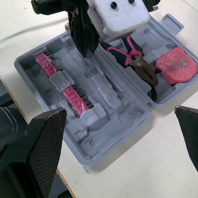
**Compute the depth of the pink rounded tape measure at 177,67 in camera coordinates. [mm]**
247mm

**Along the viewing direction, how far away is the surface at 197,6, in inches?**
13.1in

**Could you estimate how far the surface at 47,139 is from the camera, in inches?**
2.8in

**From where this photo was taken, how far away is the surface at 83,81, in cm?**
25.6cm

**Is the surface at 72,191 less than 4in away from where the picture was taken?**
No

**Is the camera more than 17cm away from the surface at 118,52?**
Yes

